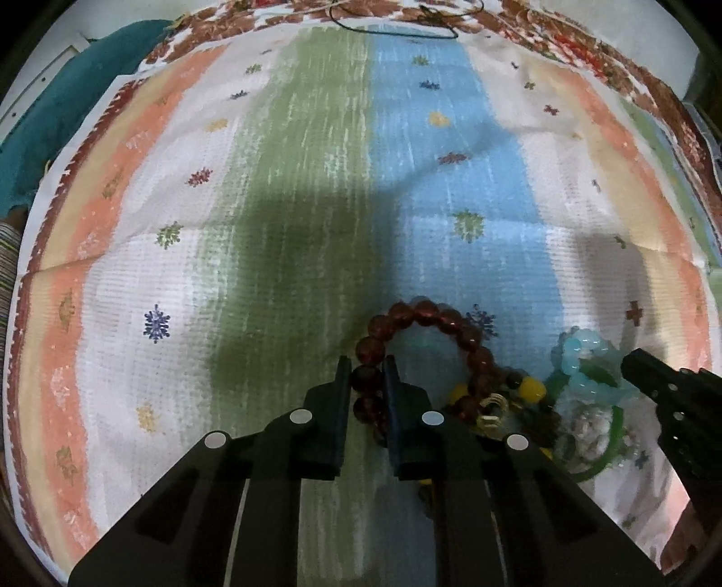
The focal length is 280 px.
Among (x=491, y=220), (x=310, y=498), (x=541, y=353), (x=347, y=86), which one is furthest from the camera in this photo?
(x=347, y=86)

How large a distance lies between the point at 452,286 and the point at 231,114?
0.238 metres

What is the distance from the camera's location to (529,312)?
0.449 ft

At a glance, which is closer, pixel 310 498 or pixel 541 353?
pixel 310 498

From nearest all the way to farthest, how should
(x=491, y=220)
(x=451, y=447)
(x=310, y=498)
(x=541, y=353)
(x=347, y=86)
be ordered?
(x=451, y=447) → (x=310, y=498) → (x=541, y=353) → (x=491, y=220) → (x=347, y=86)

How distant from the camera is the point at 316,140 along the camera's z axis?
0.577ft

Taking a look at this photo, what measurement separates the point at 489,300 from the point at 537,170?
121mm

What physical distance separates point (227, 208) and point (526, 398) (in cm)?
20.7

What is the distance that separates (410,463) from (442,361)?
0.256 ft

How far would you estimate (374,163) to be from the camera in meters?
0.169

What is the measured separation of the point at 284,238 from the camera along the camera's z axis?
0.151 m

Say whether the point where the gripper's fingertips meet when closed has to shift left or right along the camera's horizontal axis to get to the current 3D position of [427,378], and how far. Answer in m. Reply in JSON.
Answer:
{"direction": "right", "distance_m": 0.030}

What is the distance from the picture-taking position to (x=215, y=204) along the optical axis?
158 millimetres

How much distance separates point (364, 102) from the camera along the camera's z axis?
192mm

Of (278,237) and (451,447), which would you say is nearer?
(451,447)

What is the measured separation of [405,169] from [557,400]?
0.170 metres

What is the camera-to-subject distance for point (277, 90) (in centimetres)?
20.0

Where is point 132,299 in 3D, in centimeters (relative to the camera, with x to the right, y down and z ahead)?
(-15.3, 0.1, 13.4)

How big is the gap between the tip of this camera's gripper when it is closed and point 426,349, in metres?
0.032

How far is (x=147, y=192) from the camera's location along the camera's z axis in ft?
0.540

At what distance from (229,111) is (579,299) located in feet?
1.048

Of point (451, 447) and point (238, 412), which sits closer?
point (451, 447)

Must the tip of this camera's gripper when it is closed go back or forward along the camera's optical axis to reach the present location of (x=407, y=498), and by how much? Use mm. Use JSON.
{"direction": "back", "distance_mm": 23}

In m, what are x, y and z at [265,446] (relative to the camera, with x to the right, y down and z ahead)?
(-0.025, 0.037, 0.059)

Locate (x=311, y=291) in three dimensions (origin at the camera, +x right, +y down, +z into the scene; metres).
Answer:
(-0.028, -0.004, 0.142)

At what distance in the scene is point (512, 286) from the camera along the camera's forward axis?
142 mm

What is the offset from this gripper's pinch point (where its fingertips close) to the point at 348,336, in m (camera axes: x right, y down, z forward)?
(-0.008, -0.016, 0.004)
